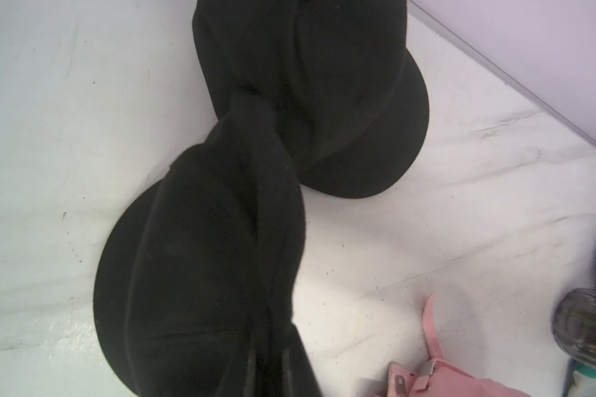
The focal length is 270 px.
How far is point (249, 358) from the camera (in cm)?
7.7
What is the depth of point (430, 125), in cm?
32.4
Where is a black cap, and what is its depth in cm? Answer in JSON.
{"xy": [300, 20], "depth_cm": 17.3}
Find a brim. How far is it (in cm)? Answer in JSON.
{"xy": [357, 172], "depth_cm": 29.3}
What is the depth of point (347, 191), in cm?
29.6
